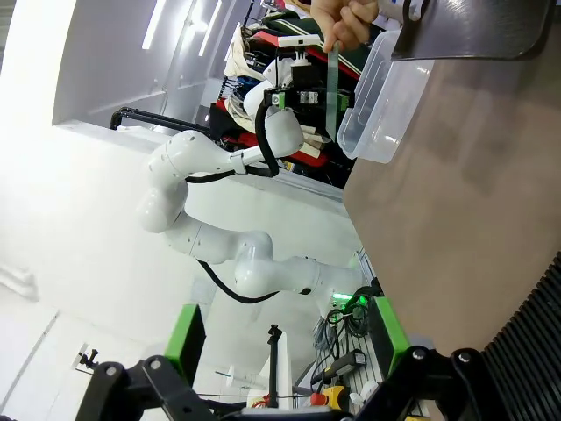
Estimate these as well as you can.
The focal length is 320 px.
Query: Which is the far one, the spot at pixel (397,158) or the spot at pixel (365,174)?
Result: the spot at pixel (365,174)
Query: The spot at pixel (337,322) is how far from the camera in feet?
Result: 3.0 feet
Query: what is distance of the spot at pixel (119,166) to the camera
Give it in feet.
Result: 6.0 feet
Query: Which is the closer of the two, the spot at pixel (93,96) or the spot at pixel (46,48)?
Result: the spot at pixel (46,48)
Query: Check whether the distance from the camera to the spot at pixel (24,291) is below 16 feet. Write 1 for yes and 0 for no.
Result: 1
